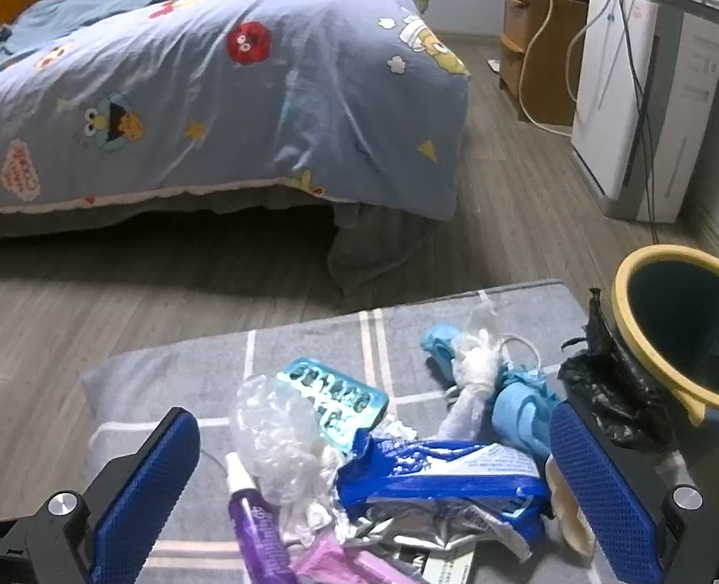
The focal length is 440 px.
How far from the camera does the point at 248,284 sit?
0.854 metres

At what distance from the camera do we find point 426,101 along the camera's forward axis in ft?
1.993

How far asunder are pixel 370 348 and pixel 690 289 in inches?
17.33

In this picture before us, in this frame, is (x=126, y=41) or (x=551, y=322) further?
(x=126, y=41)

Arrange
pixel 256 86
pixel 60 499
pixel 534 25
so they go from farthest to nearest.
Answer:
1. pixel 534 25
2. pixel 256 86
3. pixel 60 499

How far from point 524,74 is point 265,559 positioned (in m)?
1.604

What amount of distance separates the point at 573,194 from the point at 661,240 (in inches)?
10.88

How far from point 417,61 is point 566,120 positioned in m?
1.130

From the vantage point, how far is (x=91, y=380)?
41.8cm

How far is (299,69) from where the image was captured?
2.011 ft

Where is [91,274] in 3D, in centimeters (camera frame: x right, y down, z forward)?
(-64.5, -4.1, 91.1)

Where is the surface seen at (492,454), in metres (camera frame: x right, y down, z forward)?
(0.090, 0.112, 0.276)

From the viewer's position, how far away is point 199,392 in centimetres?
39.2

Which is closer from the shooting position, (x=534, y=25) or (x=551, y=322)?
(x=551, y=322)

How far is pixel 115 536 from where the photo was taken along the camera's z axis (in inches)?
2.59

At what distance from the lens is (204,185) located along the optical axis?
741 mm

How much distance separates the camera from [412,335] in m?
0.431

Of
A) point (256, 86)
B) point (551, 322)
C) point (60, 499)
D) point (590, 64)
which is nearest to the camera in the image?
point (60, 499)

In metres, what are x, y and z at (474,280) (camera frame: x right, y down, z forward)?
(0.223, -0.022, 0.831)

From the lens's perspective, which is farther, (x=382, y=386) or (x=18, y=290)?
(x=18, y=290)

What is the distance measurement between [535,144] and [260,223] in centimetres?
93.2

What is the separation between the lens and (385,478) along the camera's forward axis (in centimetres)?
26.7

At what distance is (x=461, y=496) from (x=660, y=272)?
0.418 metres
